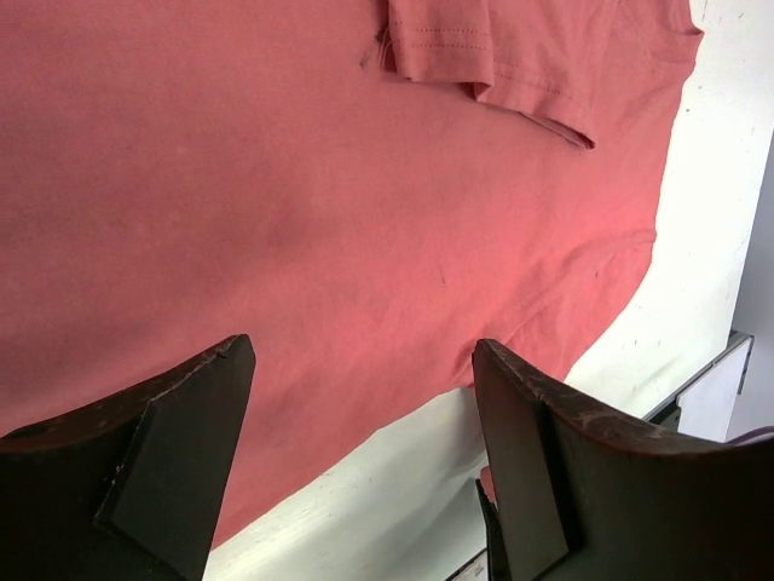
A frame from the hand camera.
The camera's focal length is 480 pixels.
Input: Looking at this photo, what's the depth of the cloth at pixel 221,168? (in inches) A rough figure will do. Don't use digits.
Output: Seven inches.
Input: What lateral offset separates the cloth at pixel 221,168 from the gripper's fingertips? (in inches) A rough figure will do. Don't use digits.
Output: Two inches left.
